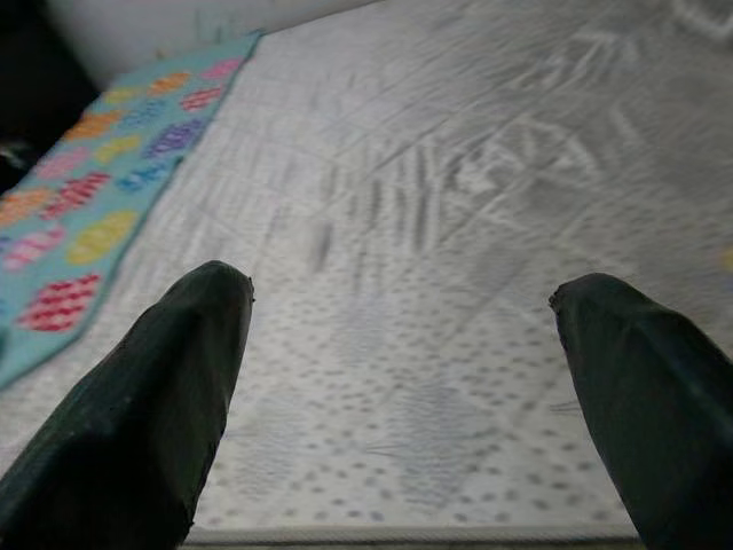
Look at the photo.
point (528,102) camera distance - 71.6 centimeters
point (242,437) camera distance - 45.4 centimeters
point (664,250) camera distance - 45.8 centimeters
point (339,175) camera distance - 72.0 centimeters
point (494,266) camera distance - 50.4 centimeters
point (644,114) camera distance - 62.0 centimeters
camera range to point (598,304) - 8.6 centimeters
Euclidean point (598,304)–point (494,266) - 42.9 centimeters
